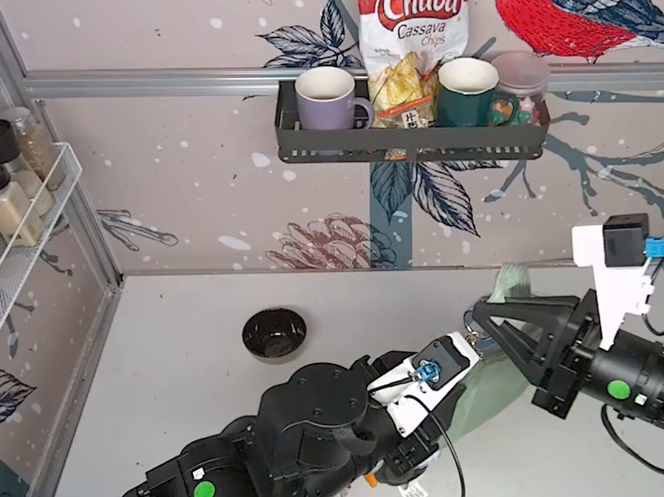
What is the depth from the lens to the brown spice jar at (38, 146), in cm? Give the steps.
Physical size ≈ 12.0 cm
Opposite edges: (19, 107), (58, 185)
Size in pixels = √((58 − 19)² + (185 − 107)²) = 87 px
Focal length ≈ 600 px
Distance = focal length × physical size ÷ size in pixels = 600 × 12.0 ÷ 87 = 82.8 cm
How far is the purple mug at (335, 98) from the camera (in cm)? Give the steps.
Physical size ≈ 9.0 cm
Opposite edges: (335, 66), (335, 129)
Size in pixels = 129 − 66 = 63 px
Distance = focal length × physical size ÷ size in pixels = 600 × 9.0 ÷ 63 = 85.7 cm
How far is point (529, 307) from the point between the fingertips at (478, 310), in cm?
4.5
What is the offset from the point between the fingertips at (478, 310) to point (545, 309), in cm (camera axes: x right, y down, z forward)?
4.5, 0.0, -3.7
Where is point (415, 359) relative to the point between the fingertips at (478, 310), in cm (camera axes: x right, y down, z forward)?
-5.6, 3.8, -4.3
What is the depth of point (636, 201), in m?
1.193
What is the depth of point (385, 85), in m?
0.853
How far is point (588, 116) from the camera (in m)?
1.051
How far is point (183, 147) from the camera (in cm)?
107.5
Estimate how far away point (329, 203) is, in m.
1.182
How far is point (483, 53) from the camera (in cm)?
96.0
